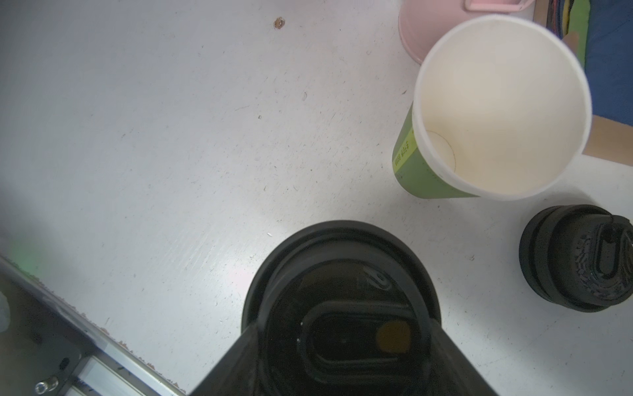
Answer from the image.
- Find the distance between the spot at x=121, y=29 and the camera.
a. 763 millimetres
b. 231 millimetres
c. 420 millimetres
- b
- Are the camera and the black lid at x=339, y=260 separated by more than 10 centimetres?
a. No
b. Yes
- a
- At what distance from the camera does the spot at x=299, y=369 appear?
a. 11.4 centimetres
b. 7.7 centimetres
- b
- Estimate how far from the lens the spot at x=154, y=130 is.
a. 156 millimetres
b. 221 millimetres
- b
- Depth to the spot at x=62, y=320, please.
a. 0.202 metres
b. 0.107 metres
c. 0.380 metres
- a
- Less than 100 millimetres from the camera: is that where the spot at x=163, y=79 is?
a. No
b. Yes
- a
